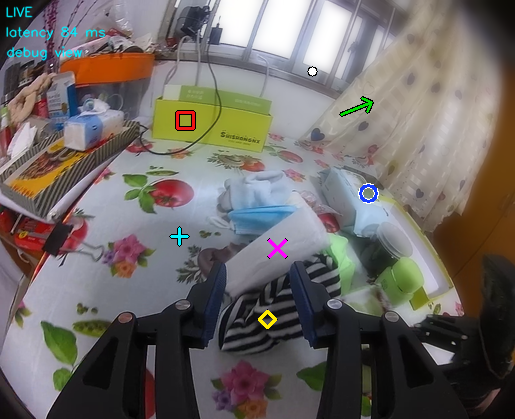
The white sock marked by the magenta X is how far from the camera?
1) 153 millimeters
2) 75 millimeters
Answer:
1
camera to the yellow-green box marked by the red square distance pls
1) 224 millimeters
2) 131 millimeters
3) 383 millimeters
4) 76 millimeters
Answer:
3
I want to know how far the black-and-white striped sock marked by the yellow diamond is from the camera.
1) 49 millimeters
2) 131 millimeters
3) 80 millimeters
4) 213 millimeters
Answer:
2
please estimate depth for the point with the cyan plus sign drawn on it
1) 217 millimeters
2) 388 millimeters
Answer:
1
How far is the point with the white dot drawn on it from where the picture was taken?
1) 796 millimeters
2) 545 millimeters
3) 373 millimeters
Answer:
2
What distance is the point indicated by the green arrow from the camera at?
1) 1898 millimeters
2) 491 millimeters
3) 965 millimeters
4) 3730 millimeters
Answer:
2
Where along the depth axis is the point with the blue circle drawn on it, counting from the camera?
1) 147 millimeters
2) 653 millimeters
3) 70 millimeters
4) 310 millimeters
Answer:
4
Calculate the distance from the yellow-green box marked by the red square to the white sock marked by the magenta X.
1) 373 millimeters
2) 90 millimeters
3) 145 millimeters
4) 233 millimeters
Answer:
1
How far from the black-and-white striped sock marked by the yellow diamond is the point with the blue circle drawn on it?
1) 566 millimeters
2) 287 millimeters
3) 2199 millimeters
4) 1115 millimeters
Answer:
2
